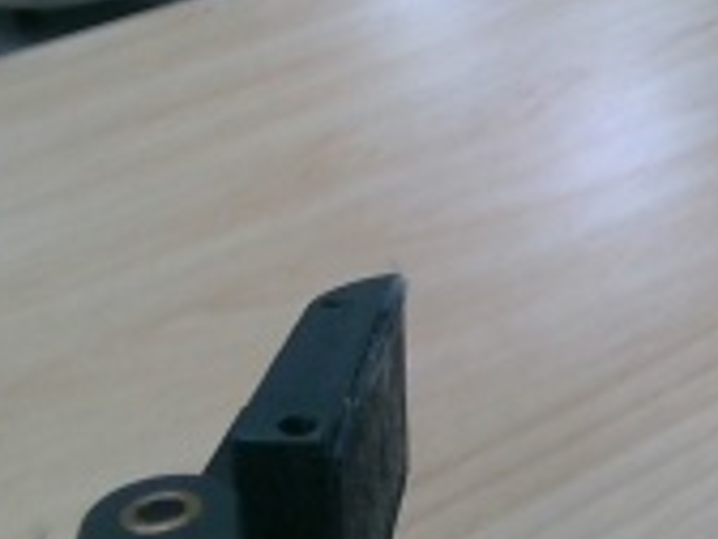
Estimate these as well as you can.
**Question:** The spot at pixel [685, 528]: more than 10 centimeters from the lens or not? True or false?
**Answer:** true

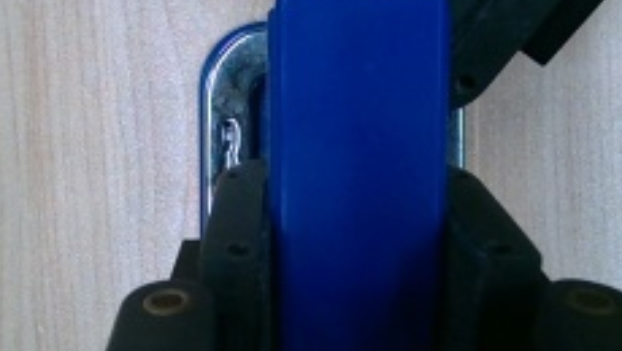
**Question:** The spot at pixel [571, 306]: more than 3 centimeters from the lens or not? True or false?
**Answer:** true

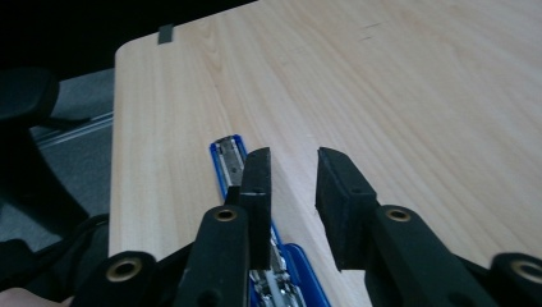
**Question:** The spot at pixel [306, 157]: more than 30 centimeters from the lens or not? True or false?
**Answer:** false

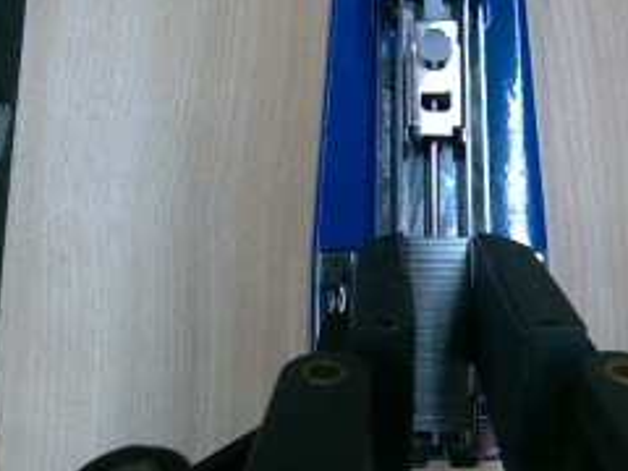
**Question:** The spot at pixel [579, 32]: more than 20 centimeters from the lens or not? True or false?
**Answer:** false

